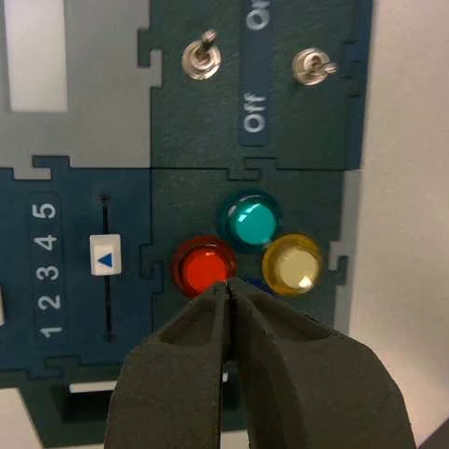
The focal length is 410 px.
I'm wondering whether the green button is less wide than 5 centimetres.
Yes.
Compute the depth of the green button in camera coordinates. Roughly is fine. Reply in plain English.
Estimated at 20 centimetres.
